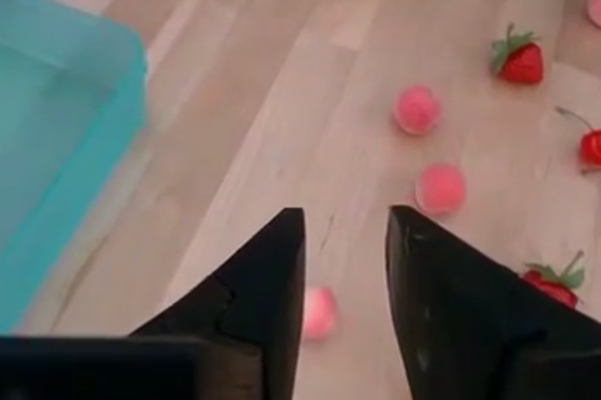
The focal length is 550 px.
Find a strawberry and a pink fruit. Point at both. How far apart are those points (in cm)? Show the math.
Strawberry: pixel (518, 55), depth ≈ 39.4 cm
Pink fruit: pixel (416, 111), depth ≈ 36.8 cm
Difference in the image plane ≈ 9.0 cm
Depth difference = 39.4 − 36.8 = 2.6 cm
Distance = √(difference in the image plane² + depth difference²) = √(9.0² + 2.6²) = 9.4 cm
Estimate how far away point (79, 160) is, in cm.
29.9
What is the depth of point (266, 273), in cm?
7.6
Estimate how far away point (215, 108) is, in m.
0.381
